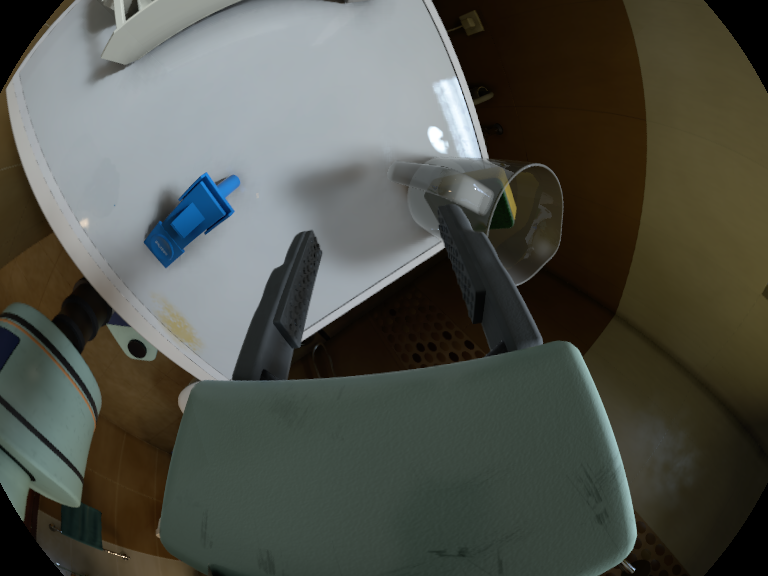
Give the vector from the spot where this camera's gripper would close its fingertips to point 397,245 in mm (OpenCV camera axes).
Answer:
(21, -22, 199)

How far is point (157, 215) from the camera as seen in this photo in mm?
188

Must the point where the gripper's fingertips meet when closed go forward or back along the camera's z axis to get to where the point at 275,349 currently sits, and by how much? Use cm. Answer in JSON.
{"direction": "back", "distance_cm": 5.2}

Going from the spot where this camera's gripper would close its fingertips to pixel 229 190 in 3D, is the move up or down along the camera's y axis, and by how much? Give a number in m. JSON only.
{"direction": "up", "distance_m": 0.056}

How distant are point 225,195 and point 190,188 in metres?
0.04

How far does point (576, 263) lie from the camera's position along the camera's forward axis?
35.08 inches

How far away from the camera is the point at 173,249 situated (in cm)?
19.4

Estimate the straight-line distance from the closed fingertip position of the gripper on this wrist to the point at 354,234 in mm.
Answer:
173

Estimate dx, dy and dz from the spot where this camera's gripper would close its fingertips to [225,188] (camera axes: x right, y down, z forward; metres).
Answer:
(-0.138, -0.056, 0.059)

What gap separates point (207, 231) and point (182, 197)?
38 millimetres

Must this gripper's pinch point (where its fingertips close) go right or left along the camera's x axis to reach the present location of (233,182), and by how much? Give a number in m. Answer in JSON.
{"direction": "left", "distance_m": 0.137}

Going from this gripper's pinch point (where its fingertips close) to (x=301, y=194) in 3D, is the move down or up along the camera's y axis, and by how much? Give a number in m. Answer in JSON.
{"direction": "up", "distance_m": 0.065}

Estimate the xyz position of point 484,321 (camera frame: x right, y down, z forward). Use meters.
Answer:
(0.033, 0.011, 0.080)

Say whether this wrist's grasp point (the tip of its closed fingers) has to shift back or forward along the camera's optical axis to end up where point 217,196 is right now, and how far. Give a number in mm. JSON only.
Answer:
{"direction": "forward", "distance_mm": 32}

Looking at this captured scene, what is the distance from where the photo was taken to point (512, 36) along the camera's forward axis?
0.46 metres

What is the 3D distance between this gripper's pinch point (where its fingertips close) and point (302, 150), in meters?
0.16

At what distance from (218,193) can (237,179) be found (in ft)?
0.18

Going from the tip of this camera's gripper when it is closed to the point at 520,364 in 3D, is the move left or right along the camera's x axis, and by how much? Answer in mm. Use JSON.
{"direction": "right", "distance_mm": 27}

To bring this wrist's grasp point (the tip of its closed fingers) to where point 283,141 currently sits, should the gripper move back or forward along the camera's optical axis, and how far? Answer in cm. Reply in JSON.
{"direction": "forward", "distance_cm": 8.4}

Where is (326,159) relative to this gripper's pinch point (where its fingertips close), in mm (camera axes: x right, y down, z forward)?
(-56, -101, 112)
